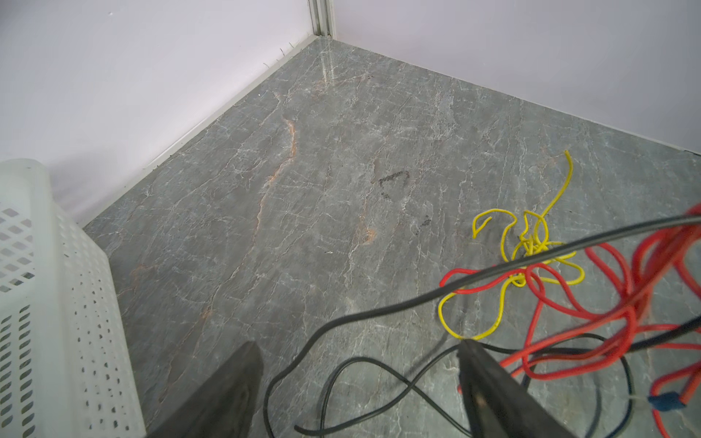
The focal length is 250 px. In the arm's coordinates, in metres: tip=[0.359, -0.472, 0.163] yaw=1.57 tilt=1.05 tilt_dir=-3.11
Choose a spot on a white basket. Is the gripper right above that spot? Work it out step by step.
White basket: at (66, 377)
Going straight down, the gripper lands at: (363, 376)
Error right in the picture ≈ -0.167 m
Error up in the picture ≈ -0.003 m
Picture right, in the arm's axes = (cos(yaw), sin(yaw)) = (cos(1.57), sin(1.57)) = (0.001, 1.000)
Picture up, in the arm's axes = (-sin(yaw), cos(yaw)) = (-1.000, 0.001)
Move = error right × picture right + error up × picture up = -0.167 × (0.001, 1.000) + (-0.003) × (-1.000, 0.001) = (0.003, -0.167) m
Target = tip + move = (0.359, -0.472) + (0.003, -0.167) = (0.362, -0.639) m
Length of the move = √(0.003² + (-0.167)²) = 0.167 m
Lined up (within 0.02 m)? 0.167 ≥ 0.02, so no
